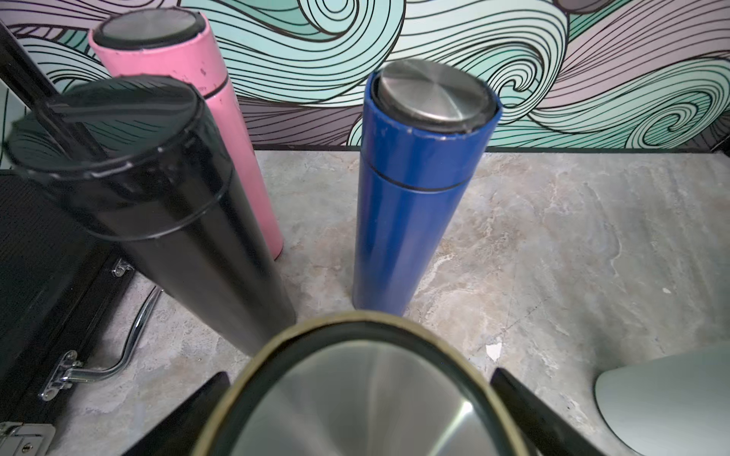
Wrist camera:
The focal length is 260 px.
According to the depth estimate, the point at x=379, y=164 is one hundred twenty-seven millimetres from the camera.
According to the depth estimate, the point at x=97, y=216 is ninety-two millimetres from the camera.
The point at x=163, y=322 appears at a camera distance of two hundred seventy-four millimetres.
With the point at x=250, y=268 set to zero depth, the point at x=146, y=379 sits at eighty-four millimetres.
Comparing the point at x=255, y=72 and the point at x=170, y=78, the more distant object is the point at x=255, y=72.
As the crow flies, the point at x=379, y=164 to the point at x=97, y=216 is one hundred thirteen millimetres.
